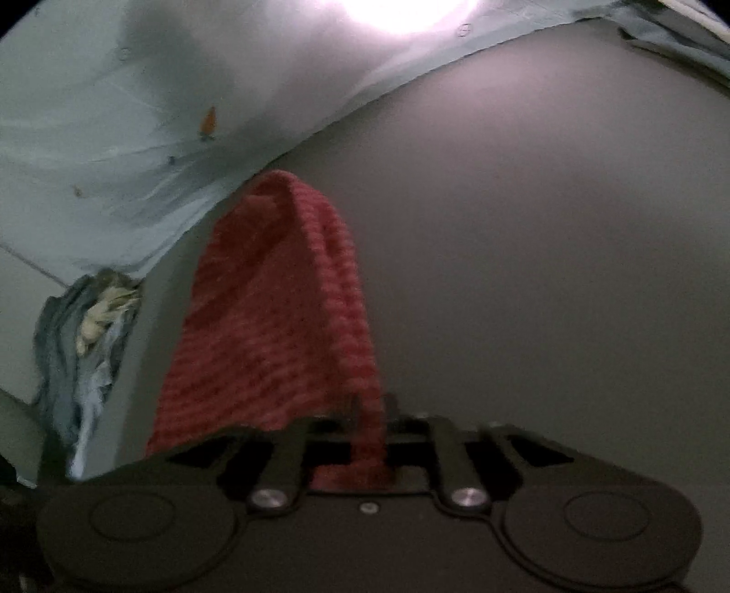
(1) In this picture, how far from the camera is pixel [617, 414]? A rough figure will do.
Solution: 0.12 metres
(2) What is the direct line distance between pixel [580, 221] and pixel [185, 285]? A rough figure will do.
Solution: 0.55 metres
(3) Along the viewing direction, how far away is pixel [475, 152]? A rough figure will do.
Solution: 0.27 metres
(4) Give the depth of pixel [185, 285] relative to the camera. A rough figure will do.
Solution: 0.51 metres
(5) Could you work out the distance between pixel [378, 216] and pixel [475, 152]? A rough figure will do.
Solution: 0.11 metres
